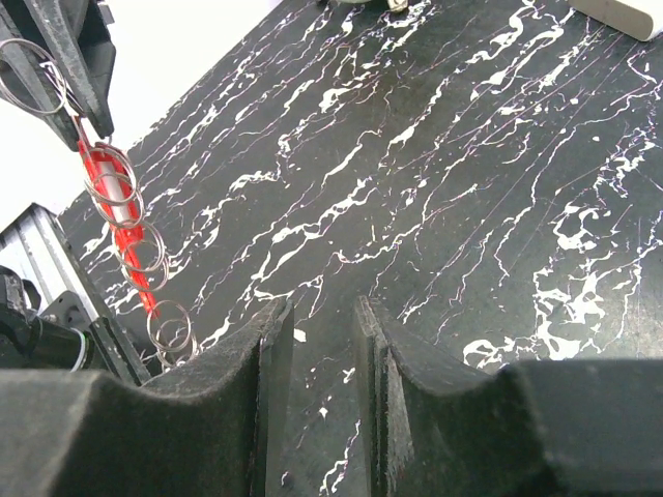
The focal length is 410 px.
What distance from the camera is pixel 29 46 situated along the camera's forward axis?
14.3 cm

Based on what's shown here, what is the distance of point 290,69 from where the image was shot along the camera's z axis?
0.552 meters

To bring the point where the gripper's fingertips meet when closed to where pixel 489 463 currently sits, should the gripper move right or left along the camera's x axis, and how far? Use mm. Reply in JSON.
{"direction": "right", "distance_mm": 27}

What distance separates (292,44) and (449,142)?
12.62 inches

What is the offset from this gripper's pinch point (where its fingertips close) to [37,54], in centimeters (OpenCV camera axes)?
(-10.1, -9.0, 0.0)

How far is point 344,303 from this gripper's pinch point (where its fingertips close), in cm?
20.1

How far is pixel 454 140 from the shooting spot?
391 mm

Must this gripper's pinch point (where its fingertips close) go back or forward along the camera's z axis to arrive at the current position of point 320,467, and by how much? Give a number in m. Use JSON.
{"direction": "forward", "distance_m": 0.140}

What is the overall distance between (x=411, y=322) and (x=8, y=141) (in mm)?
601

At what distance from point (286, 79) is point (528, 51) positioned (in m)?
0.296

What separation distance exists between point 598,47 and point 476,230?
0.748ft

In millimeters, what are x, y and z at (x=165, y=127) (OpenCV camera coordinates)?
(-247, -185, 600)

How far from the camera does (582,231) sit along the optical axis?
305 mm

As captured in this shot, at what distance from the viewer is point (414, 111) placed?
1.410 feet

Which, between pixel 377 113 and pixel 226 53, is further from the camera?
pixel 226 53

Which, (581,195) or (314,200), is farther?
(314,200)

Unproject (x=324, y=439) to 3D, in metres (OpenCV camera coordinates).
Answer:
(-0.005, 0.138, 0.299)

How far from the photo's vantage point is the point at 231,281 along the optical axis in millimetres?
406

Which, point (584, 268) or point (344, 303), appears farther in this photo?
point (344, 303)

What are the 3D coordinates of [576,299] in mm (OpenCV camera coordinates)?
(171, 33, 283)

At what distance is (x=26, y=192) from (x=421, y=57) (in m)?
0.593

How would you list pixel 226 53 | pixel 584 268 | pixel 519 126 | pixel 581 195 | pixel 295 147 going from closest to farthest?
pixel 584 268, pixel 581 195, pixel 519 126, pixel 295 147, pixel 226 53

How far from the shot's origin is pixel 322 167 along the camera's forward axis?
438 mm

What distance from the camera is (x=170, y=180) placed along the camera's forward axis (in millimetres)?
530

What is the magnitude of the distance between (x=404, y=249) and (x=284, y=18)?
47.8 centimetres

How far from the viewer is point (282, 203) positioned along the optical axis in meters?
0.433

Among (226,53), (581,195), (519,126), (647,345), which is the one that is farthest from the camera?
(226,53)
